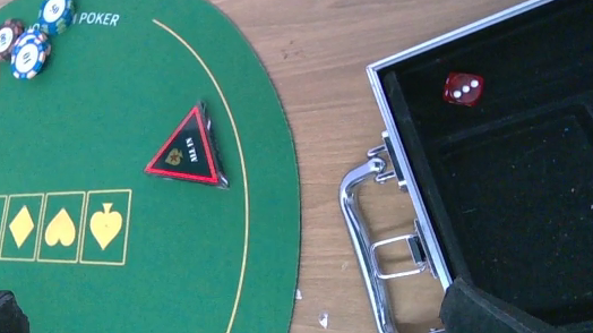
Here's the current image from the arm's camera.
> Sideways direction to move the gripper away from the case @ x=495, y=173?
Left
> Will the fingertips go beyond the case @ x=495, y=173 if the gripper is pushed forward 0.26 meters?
Yep
